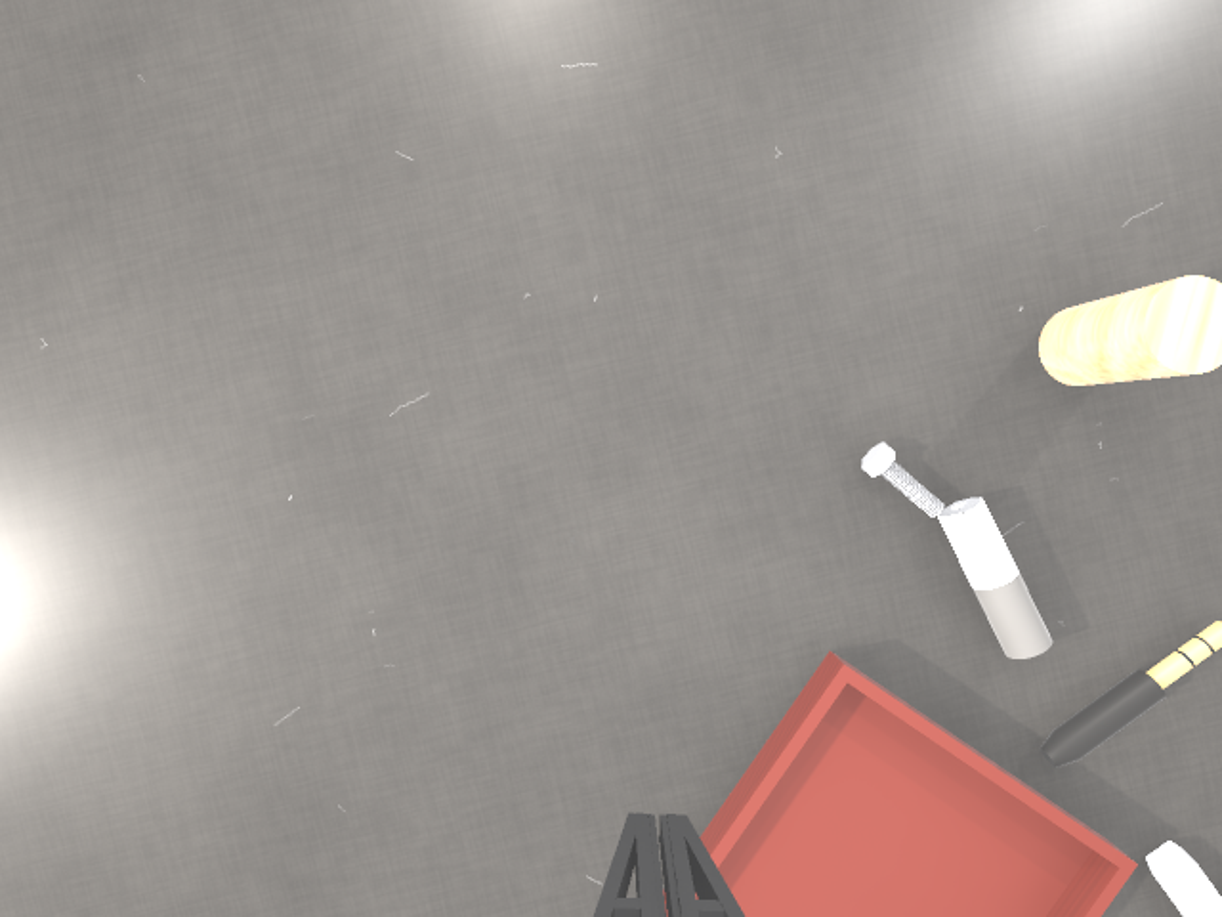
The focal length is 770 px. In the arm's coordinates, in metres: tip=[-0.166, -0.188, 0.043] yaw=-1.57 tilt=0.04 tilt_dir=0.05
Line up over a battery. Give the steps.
Battery: at (995, 577)
Going straight down, the gripper lands at: (632, 630)
Error right in the image: about 0.109 m
Error up in the image: about 0.024 m
Image right, in the arm's axes = (cos(yaw), sin(yaw)) = (cos(-1.57), sin(-1.57)) = (0.001, -1.000)
Image up, in the arm's axes = (-sin(yaw), cos(yaw)) = (1.000, 0.001)
Move = error right * image right + error up * image up = 0.109 * (0.001, -1.000) + 0.024 * (1.000, 0.001) = (0.024, -0.109) m
Goal = tip + move = (-0.166, -0.188) + (0.024, -0.109) = (-0.142, -0.297) m
Distance to move = sqrt(0.024^2 + (-0.109)^2) = 0.112 m
Lined up before the move (within 0.02 m)? 0.112 >= 0.02, so no
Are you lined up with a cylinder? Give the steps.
Cylinder: at (1137, 335)
Going straight down, the gripper lands at: (632, 630)
Error right in the image: about 0.126 m
Error up in the image: about 0.095 m
Image right, in the arm's axes = (cos(yaw), sin(yaw)) = (cos(-1.57), sin(-1.57)) = (0.001, -1.000)
Image up, in the arm's axes = (-sin(yaw), cos(yaw)) = (1.000, 0.001)
Move = error right * image right + error up * image up = 0.126 * (0.001, -1.000) + 0.095 * (1.000, 0.001) = (0.095, -0.126) m
Goal = tip + move = (-0.166, -0.188) + (0.095, -0.126) = (-0.071, -0.314) m
Distance to move = sqrt(0.095^2 + (-0.126)^2) = 0.158 m
Lined up (within 0.02 m)? 0.158 >= 0.02, so no
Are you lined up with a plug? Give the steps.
Plug: at (1125, 702)
Going straight down, the gripper lands at: (632, 630)
Error right in the image: about 0.154 m
Error up in the image: about -0.014 m
Image right, in the arm's axes = (cos(yaw), sin(yaw)) = (cos(-1.57), sin(-1.57)) = (0.001, -1.000)
Image up, in the arm's axes = (-sin(yaw), cos(yaw)) = (1.000, 0.001)
Move = error right * image right + error up * image up = 0.154 * (0.001, -1.000) + (-0.014) * (1.000, 0.001) = (-0.014, -0.154) m
Goal = tip + move = (-0.166, -0.188) + (-0.014, -0.154) = (-0.180, -0.342) m
Distance to move = sqrt((-0.014)^2 + (-0.154)^2) = 0.155 m
Lined up (within 0.02 m)? 0.155 >= 0.02, so no
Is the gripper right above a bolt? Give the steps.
Bolt: at (900, 478)
Going straight down, the gripper lands at: (632, 630)
Error right in the image: about 0.081 m
Error up in the image: about 0.053 m
Image right, in the arm's axes = (cos(yaw), sin(yaw)) = (cos(-1.57), sin(-1.57)) = (0.001, -1.000)
Image up, in the arm's axes = (-sin(yaw), cos(yaw)) = (1.000, 0.001)
Move = error right * image right + error up * image up = 0.081 * (0.001, -1.000) + 0.053 * (1.000, 0.001) = (0.053, -0.081) m
Goal = tip + move = (-0.166, -0.188) + (0.053, -0.081) = (-0.113, -0.269) m
Distance to move = sqrt(0.053^2 + (-0.081)^2) = 0.097 m
Lined up (within 0.02 m)? 0.097 >= 0.02, so no
